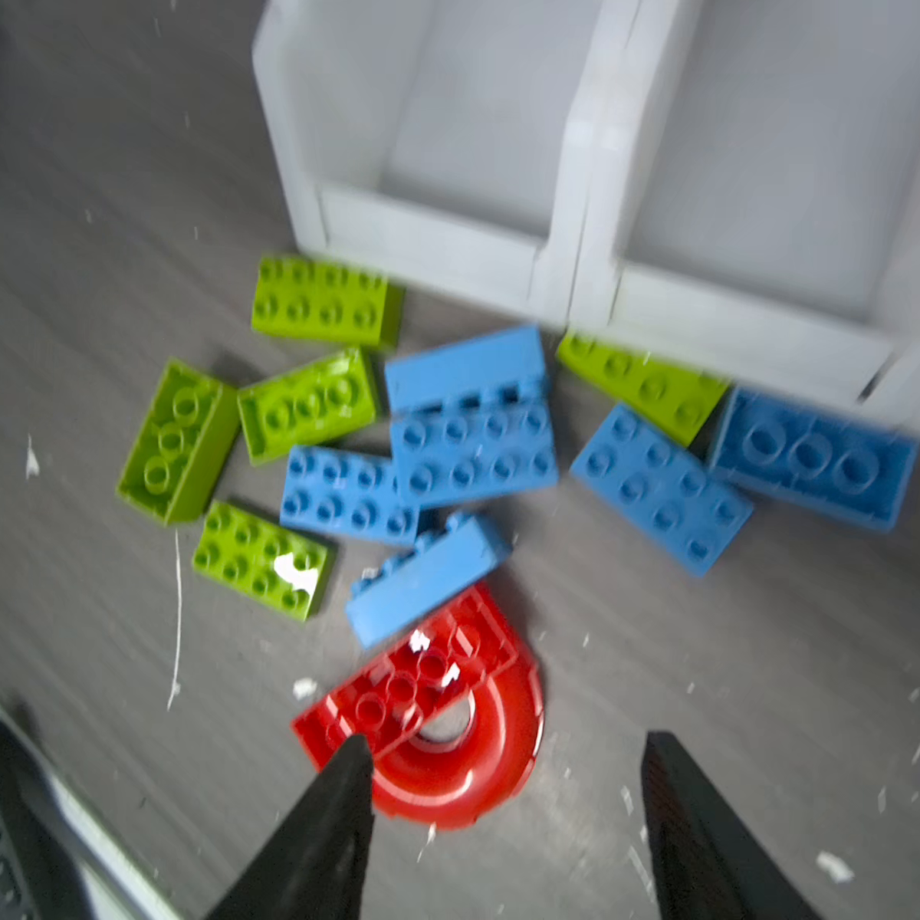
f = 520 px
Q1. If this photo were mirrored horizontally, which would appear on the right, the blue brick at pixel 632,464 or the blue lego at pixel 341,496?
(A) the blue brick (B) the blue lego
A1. B

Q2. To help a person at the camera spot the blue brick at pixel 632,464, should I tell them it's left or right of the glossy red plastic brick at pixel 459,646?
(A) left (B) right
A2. B

